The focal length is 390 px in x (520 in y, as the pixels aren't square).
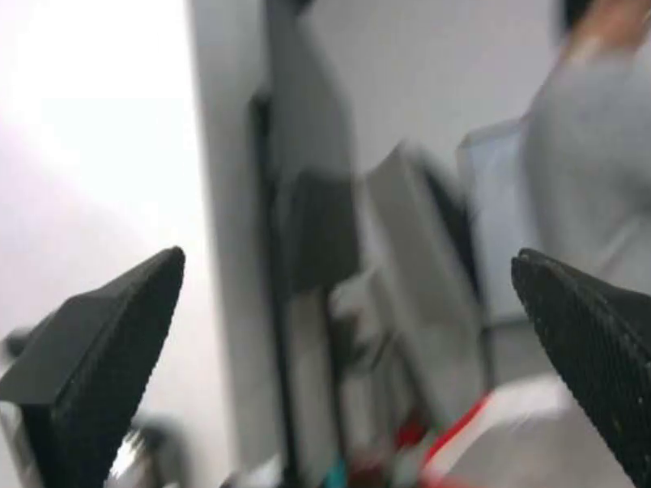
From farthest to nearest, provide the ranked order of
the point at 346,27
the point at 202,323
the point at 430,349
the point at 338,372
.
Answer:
1. the point at 346,27
2. the point at 430,349
3. the point at 338,372
4. the point at 202,323

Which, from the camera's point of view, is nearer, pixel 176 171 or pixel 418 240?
pixel 176 171

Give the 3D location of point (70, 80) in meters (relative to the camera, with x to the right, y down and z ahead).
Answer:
(-0.681, -0.327, 1.026)

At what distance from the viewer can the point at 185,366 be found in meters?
0.942

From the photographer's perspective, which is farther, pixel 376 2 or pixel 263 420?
pixel 376 2

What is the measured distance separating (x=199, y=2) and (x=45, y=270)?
0.685 metres

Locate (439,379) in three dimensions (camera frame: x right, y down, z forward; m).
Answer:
(0.861, 0.778, 2.983)

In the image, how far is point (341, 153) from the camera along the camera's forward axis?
1.444 metres

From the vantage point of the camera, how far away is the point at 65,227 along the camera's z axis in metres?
1.029

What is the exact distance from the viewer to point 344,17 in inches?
133.85

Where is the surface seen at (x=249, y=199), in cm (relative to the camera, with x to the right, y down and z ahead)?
(-22.0, -9.6, 113.3)

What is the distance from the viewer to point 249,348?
1.025 metres

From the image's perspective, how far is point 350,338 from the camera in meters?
1.970

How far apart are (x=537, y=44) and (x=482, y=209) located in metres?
1.226

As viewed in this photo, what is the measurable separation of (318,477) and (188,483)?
50.9 cm

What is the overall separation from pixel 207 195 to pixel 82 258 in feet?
1.280

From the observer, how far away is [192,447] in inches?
36.90

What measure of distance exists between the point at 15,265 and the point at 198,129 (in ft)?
2.088

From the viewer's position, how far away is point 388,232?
194.0 centimetres

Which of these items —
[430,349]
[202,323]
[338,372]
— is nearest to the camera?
[202,323]

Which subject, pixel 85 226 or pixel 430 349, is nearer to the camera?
pixel 85 226

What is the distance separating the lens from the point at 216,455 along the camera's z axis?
922mm

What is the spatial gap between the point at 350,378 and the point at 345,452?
39.4cm
